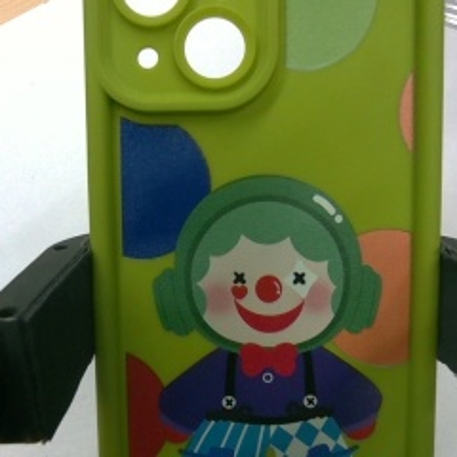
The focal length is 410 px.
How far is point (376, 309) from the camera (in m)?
0.084
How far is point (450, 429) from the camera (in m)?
0.146
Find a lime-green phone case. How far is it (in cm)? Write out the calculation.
Location: (263, 109)
Edges: (92, 228), (437, 228)
Span in pixels = 437 - 92 = 345 px
Physical span ≈ 6.8 cm
Distance from the camera = focal length × physical span / span in pixels = 410 × 6.8 / 345 = 8.1 cm
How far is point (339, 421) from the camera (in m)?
0.087
